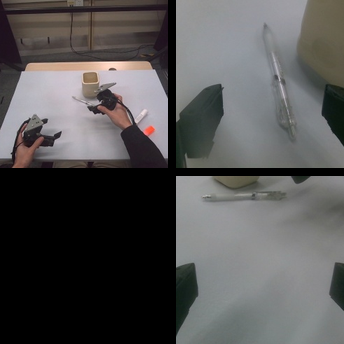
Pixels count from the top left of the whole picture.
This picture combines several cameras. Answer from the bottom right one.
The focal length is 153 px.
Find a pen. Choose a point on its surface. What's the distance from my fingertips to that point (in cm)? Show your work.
Where the fingertips would meet: pixel (261, 270), depth ≈ 11.4 cm
Pen: pixel (244, 196), depth ≈ 26.2 cm
Forward = object depth - fingertip depth = 26.2 - 11.4 = 14.8 cm
Right of the fingertips ≈ -1.8 cm
Down from the fingertips ≈ -11.7 cm
Total distance = sqrt(forward^2 + right^2 + down^2) = sqrt(14.8^2 + (-1.8)^2 + (-11.7)^2) = 19.0 cm
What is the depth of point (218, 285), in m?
0.15
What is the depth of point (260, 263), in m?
0.18
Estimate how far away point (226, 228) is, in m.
0.21
